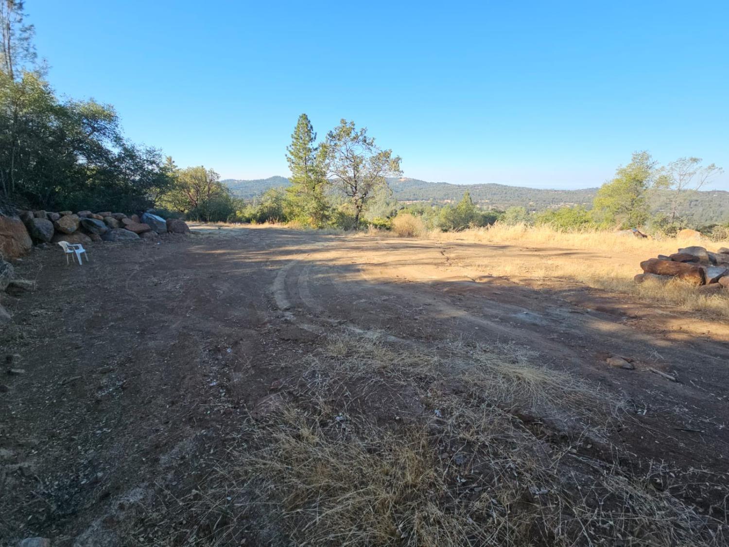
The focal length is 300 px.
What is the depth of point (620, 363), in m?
2.965
